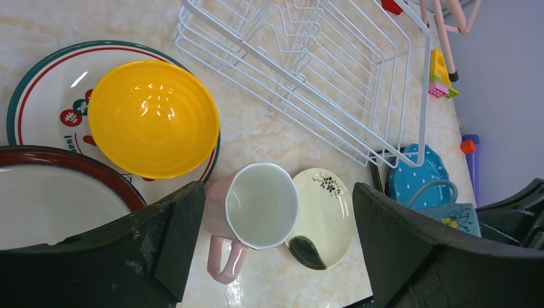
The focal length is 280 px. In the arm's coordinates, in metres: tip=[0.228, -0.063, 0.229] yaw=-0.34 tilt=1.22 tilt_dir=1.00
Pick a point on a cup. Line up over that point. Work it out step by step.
Cup: at (252, 210)
Going straight down, the gripper lands at: (178, 214)
Gap right in the picture ≈ 0.075 m
Gap up in the picture ≈ 0.005 m
Picture right, in the arm's axes = (cos(yaw), sin(yaw)) = (cos(-0.34), sin(-0.34)) = (0.943, -0.333)
Picture up, in the arm's axes = (-sin(yaw), cos(yaw)) = (0.333, 0.943)
Move = gap right * picture right + gap up * picture up = 0.075 * (0.943, -0.333) + 0.005 * (0.333, 0.943) = (0.072, -0.020) m
Goal = tip + move = (0.228, -0.063) + (0.072, -0.020) = (0.300, -0.083) m
Distance to move = sqrt(0.072^2 + (-0.020)^2) = 0.075 m
Lined up before moving (within 0.02 m)? 0.075 >= 0.02, so no
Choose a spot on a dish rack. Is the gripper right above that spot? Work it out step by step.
Dish rack: at (316, 54)
Going straight down, the gripper lands at: (178, 214)
Gap right in the picture ≈ 0.222 m
Gap up in the picture ≈ 0.302 m
Picture right, in the arm's axes = (cos(yaw), sin(yaw)) = (cos(-0.34), sin(-0.34)) = (0.943, -0.333)
Picture up, in the arm's axes = (-sin(yaw), cos(yaw)) = (0.333, 0.943)
Move = gap right * picture right + gap up * picture up = 0.222 * (0.943, -0.333) + 0.302 * (0.333, 0.943) = (0.310, 0.211) m
Goal = tip + move = (0.228, -0.063) + (0.310, 0.211) = (0.538, 0.148) m
Distance to move = sqrt(0.310^2 + 0.211^2) = 0.375 m
Lined up (within 0.02 m)? 0.375 >= 0.02, so no
